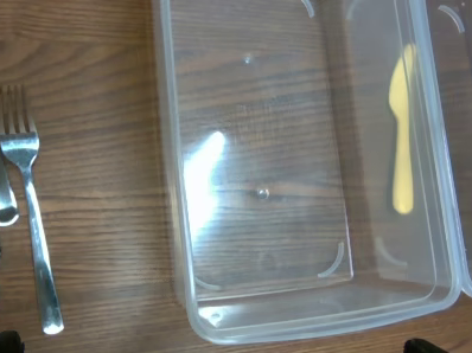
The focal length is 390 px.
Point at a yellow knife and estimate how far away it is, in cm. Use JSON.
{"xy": [403, 196], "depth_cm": 29.7}
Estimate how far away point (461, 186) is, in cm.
39.1
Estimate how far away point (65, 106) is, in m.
0.292
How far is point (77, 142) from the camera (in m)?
0.291
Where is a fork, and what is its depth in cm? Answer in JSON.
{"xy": [18, 140], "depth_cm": 27.1}
